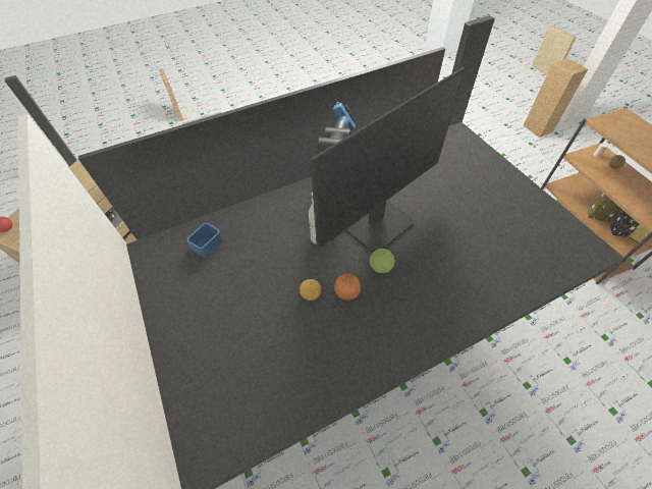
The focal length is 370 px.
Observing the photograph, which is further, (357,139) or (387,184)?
(387,184)

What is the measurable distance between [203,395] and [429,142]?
1.034 meters

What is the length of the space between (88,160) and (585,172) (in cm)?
236.5

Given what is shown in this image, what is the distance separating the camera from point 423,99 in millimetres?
1035

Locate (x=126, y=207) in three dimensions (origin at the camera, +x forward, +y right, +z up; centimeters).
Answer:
(149.8, -80.2, 15.0)

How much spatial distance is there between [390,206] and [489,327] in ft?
1.798

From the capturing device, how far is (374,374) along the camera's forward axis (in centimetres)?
105.2

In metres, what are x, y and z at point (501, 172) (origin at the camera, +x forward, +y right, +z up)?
(1.518, 0.717, 0.293)

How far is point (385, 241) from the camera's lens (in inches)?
51.69

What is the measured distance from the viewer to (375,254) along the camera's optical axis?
1212 mm

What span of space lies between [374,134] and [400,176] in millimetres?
293

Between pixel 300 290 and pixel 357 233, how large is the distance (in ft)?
1.029

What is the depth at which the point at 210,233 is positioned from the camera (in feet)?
4.470

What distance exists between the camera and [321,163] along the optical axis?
89.8 cm

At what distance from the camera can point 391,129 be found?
1021mm

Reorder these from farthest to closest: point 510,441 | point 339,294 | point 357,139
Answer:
point 510,441 → point 339,294 → point 357,139

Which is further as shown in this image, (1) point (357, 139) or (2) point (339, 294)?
(2) point (339, 294)

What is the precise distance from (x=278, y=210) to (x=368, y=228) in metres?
0.351

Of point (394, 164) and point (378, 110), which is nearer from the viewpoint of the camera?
point (394, 164)

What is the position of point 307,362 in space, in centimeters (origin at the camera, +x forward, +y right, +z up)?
(107.8, -5.5, -34.1)

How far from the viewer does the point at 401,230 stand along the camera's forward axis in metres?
1.341

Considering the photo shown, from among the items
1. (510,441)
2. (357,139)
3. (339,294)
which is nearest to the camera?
(357,139)

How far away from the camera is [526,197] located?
1436 mm
